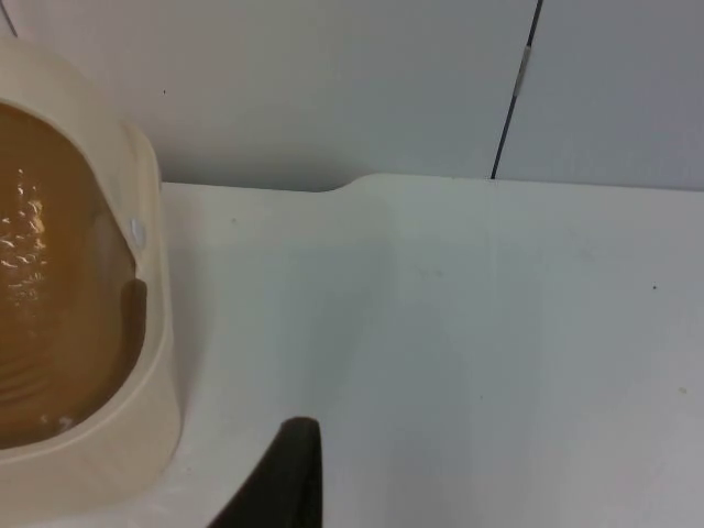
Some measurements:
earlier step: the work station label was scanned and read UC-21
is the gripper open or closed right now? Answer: can't tell, since not enough of the gripper is in view.
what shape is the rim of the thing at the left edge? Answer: rounded, like an oval
How far off is the point at x=537, y=411 from the grey partition wall at x=331, y=76, in millimeters? Answer: approximately 303 millimetres
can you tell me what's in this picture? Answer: a cream-coloured container with a shiny brown inside sits partly in view on a white surface, with pale grey panels behind it and a dark pointed shape poking in at the bottom.
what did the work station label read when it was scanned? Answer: UC-21
